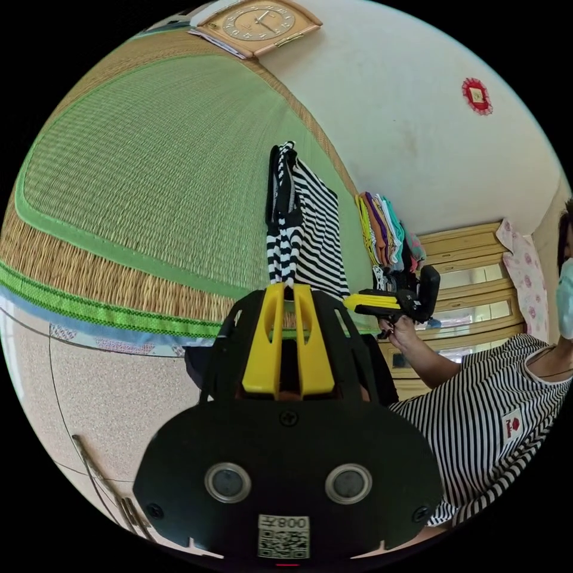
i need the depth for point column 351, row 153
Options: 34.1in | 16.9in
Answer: 34.1in
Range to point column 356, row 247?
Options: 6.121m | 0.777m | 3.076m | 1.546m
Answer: 0.777m
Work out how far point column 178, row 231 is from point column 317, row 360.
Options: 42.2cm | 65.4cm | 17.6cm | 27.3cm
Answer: 17.6cm
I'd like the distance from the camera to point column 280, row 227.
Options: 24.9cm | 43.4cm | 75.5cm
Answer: 24.9cm
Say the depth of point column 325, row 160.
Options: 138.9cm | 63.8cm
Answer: 63.8cm
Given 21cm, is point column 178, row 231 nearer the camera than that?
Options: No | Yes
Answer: Yes
